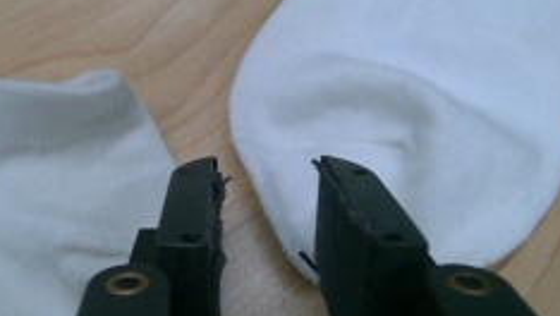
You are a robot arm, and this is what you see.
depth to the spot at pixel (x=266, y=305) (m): 0.106
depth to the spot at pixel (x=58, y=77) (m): 0.129
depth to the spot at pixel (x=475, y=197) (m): 0.103
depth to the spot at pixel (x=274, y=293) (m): 0.108
